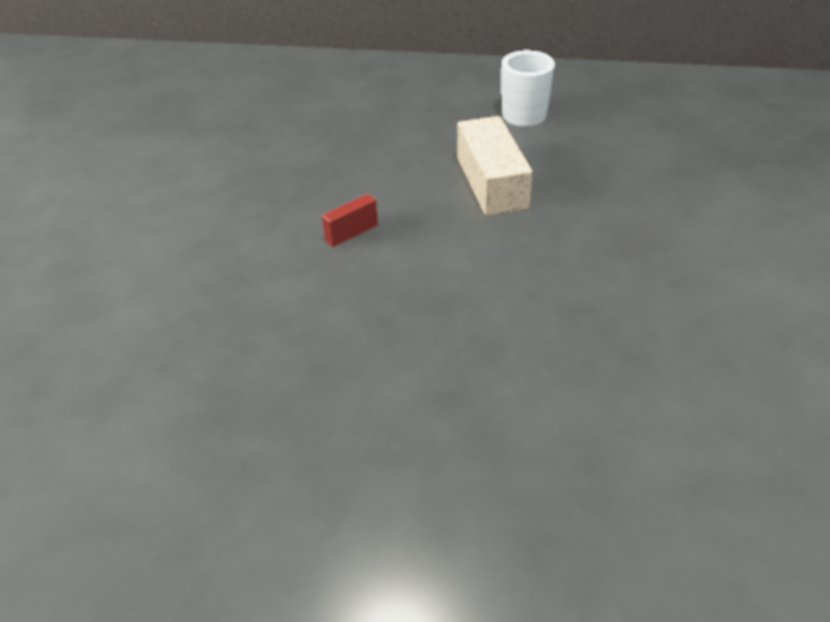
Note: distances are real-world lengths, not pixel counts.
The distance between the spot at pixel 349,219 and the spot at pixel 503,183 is 14 centimeters.
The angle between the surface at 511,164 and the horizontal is 1°.
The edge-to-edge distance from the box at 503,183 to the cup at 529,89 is 6 centimeters.
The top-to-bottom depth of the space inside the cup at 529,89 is 6 centimeters.
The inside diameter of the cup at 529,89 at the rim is 4 centimeters.
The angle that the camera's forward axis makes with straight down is 46°.
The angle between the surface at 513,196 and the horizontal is 90°.
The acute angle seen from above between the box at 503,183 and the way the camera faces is 11°.
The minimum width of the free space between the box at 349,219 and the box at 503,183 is 10 centimeters.
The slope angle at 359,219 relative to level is 89°.
